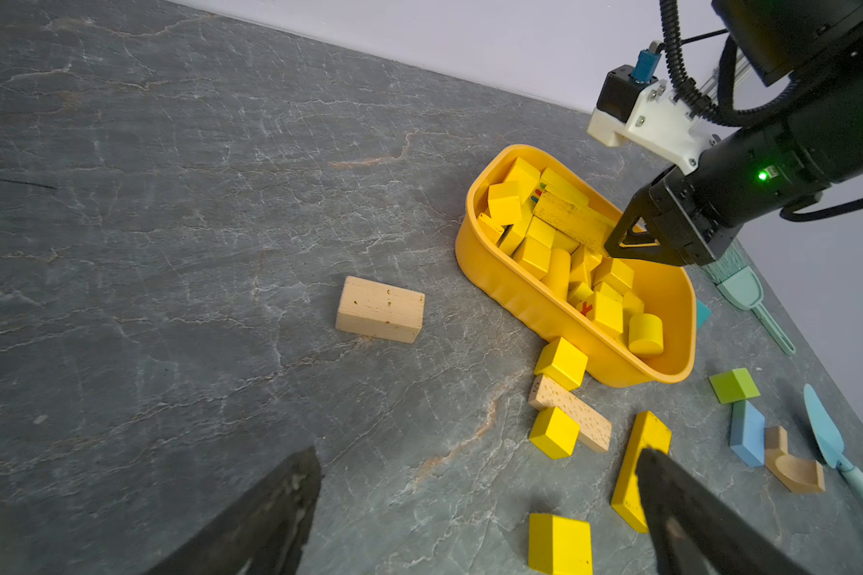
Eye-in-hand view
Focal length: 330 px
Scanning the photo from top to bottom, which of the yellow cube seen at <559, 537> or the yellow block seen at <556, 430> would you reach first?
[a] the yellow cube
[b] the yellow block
[b]

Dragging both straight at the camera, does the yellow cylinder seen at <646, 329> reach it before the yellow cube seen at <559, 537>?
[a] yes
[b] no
[b]

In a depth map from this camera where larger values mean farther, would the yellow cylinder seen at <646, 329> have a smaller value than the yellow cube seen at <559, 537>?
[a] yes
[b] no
[b]

